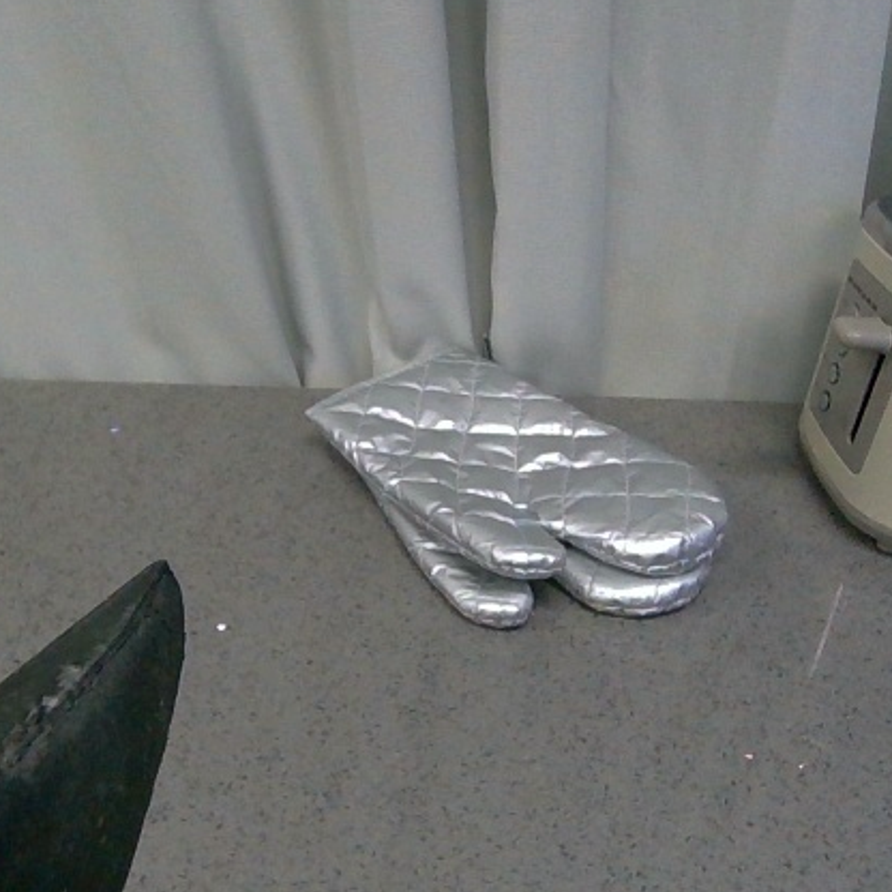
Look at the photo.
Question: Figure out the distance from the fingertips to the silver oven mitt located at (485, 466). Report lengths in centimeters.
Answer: 44.9 centimetres

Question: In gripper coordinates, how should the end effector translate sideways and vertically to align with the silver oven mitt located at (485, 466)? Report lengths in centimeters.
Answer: 1.3 centimetres to the right, then 23.1 centimetres down

